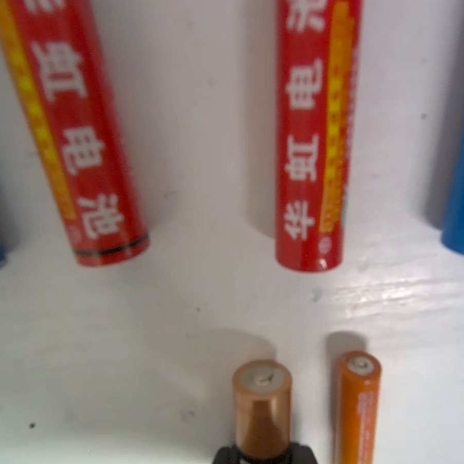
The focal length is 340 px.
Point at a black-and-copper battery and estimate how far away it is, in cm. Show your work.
Location: (263, 379)
Opposite edges: (239, 459), (289, 459)
Span in pixels = 289 - 239 = 50 px
Physical span: about 1.2 cm
Depth = focal length * physical span / span in pixels = 340 * 1.2 / 50 = 8.2 cm
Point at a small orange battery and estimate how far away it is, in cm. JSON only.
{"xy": [359, 368], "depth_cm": 8.2}
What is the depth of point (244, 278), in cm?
7.6
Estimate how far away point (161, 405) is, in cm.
8.9
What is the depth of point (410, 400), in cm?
9.5
